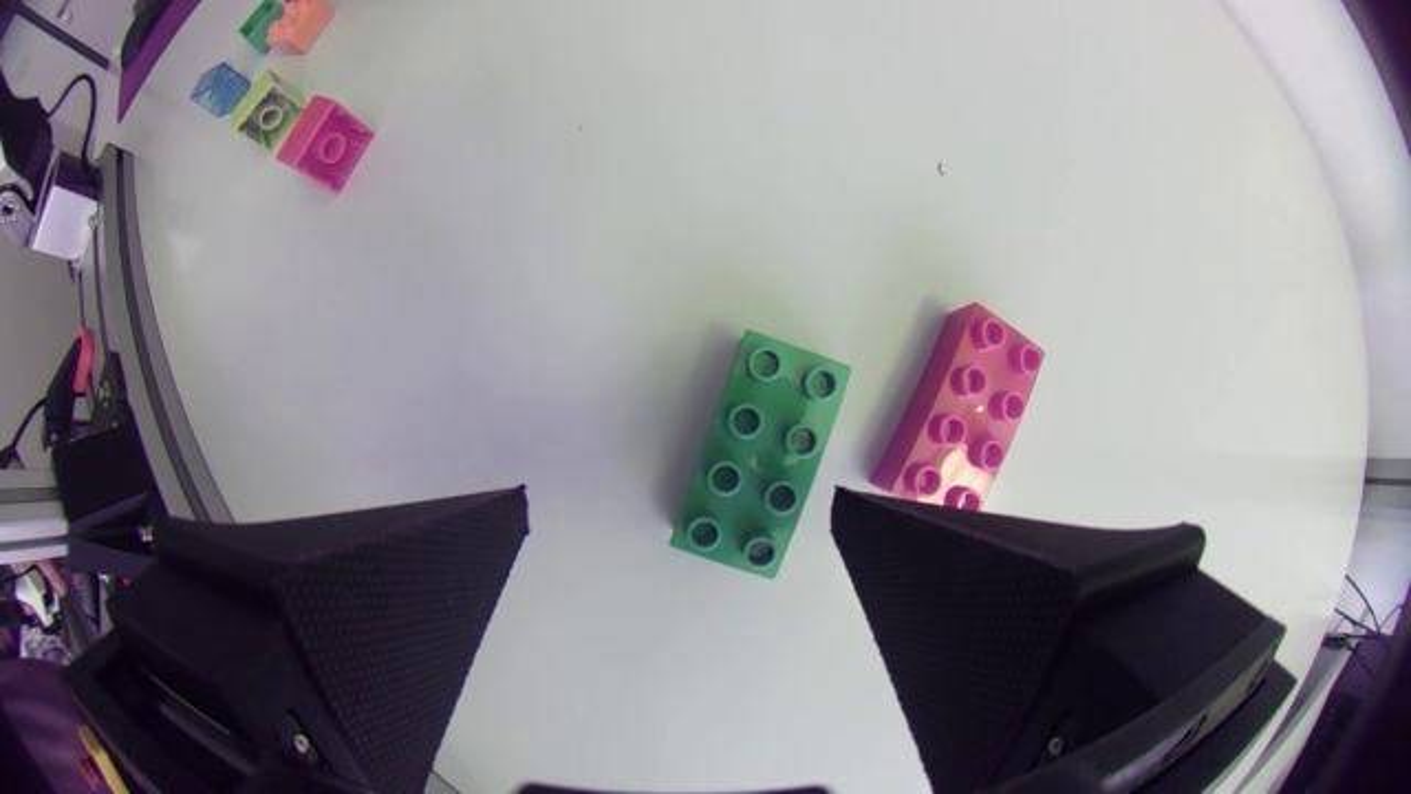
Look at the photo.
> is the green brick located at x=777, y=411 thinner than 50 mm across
yes
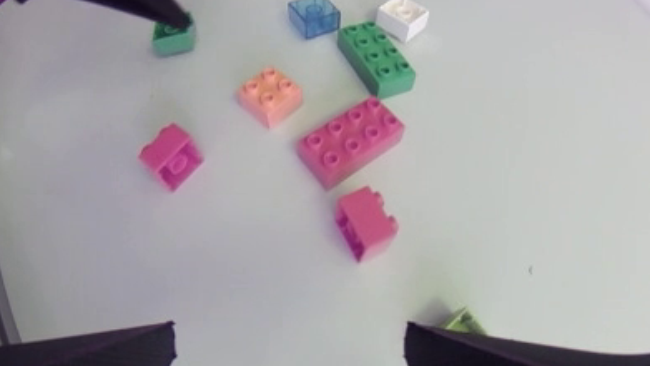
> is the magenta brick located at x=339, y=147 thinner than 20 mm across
no
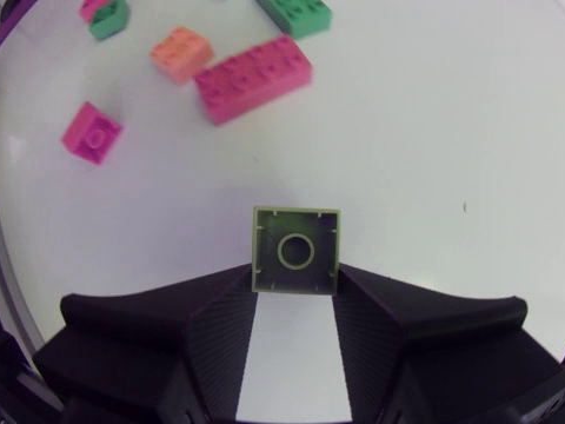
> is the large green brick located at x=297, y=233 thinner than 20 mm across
no
